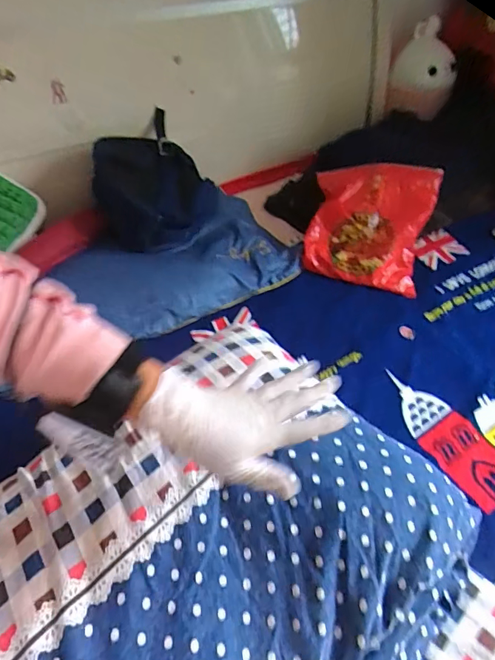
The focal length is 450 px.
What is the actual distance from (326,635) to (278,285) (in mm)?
713

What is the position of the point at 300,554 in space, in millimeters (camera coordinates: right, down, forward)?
(53, 223, 447)

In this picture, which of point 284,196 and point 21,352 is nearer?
point 21,352

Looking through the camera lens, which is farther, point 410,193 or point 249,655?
point 410,193

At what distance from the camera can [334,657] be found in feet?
1.341

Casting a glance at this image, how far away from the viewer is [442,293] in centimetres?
99.8

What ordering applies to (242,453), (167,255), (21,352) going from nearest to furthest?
(21,352) → (242,453) → (167,255)

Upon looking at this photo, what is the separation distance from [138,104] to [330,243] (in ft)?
2.419

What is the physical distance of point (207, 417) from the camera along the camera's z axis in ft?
1.252

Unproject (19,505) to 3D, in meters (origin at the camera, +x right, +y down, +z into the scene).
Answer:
(-0.240, 0.185, 0.475)

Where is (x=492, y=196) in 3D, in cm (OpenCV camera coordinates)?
(65.4, -35.7, 120.4)

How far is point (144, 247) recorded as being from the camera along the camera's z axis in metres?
0.975

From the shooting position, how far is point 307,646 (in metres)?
0.401

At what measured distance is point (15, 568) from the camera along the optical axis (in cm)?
42.4

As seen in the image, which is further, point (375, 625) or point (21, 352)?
point (375, 625)

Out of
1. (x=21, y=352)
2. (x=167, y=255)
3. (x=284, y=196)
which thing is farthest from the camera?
(x=284, y=196)

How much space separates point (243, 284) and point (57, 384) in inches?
26.02

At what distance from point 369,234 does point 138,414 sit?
2.691ft

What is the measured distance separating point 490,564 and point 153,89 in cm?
129.8

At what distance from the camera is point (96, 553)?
0.437 metres

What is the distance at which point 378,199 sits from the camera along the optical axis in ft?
3.415

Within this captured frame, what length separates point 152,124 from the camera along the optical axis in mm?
1058

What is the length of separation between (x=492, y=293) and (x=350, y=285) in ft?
1.034
